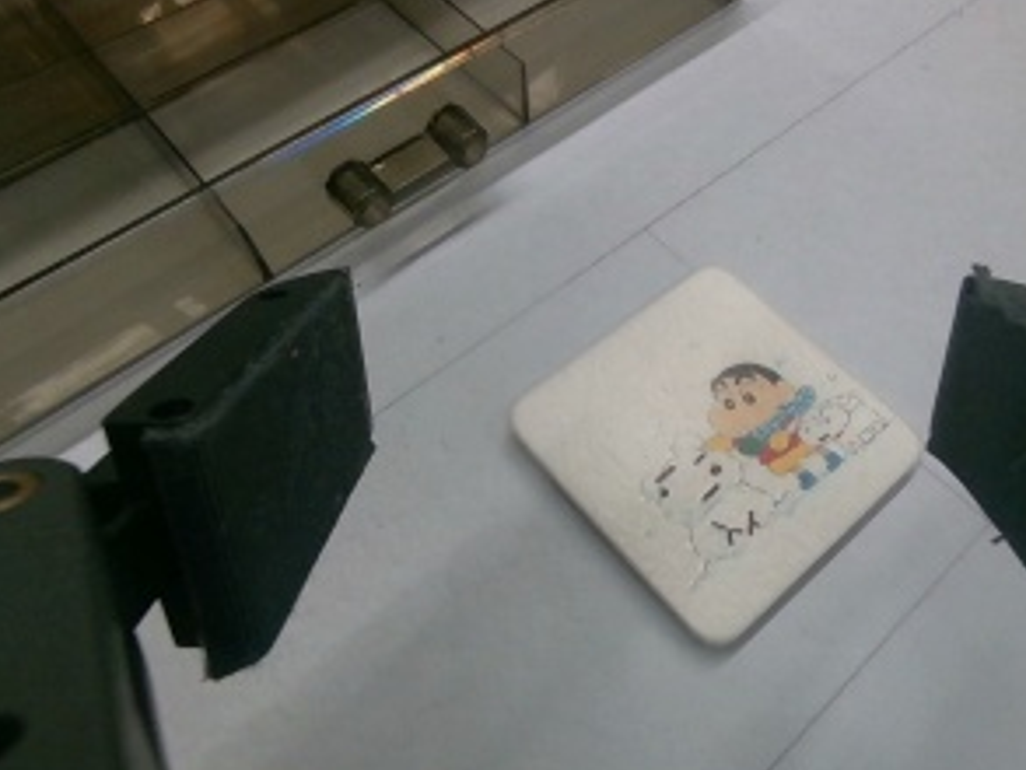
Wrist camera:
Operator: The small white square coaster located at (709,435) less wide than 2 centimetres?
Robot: No.
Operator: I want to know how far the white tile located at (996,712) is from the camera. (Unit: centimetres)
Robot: 12.2 centimetres from the camera.
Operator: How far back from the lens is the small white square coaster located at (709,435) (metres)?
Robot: It's about 0.142 metres away.
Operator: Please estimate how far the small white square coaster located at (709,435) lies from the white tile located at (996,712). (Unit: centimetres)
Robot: Roughly 6.5 centimetres in a straight line.
